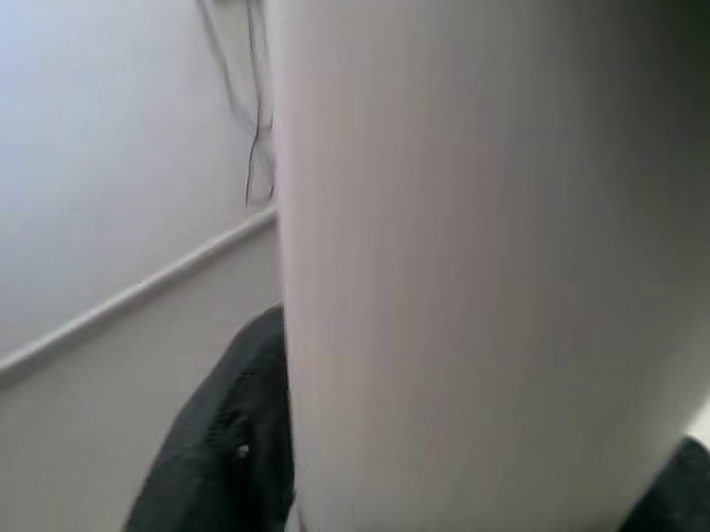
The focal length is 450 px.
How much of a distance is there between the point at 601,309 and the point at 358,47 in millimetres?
40

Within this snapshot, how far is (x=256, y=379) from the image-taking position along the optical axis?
67mm

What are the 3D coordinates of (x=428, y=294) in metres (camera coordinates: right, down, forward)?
(0.008, 0.004, 0.053)

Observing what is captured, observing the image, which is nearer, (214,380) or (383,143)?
(383,143)

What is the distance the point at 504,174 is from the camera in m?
0.05

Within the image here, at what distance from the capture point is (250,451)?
64 millimetres

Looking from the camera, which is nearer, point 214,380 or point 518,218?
point 518,218

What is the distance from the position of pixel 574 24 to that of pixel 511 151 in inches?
0.50

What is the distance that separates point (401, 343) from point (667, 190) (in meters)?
0.03

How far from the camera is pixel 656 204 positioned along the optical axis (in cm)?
4.8

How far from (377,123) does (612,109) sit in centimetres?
2.4

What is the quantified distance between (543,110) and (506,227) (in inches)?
0.50

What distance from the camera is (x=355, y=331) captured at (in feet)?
0.19

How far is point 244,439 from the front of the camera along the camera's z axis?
64mm

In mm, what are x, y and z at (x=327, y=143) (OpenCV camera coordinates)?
(-3, -13, 51)

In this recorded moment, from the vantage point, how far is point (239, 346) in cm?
7.4

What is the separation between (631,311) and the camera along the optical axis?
0.174 feet

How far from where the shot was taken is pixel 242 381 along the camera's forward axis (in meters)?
0.07

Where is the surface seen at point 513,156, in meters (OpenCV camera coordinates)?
(0.016, -0.011, 0.047)
